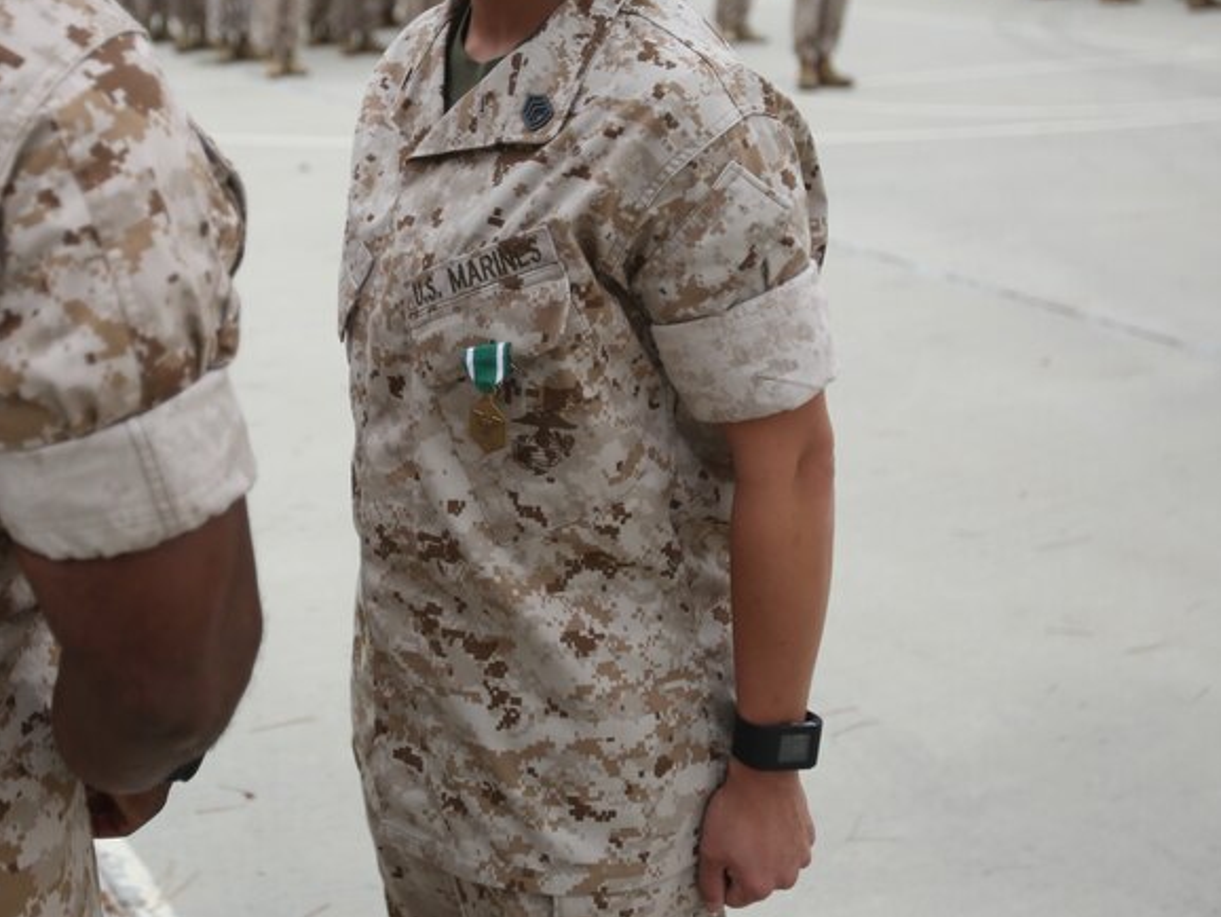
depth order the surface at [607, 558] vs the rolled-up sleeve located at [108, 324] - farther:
surface at [607, 558]
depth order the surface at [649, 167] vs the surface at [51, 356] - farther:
surface at [649, 167]
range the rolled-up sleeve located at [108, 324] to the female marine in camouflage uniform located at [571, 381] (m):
0.51
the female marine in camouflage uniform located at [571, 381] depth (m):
1.72
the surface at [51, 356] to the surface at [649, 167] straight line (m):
0.55
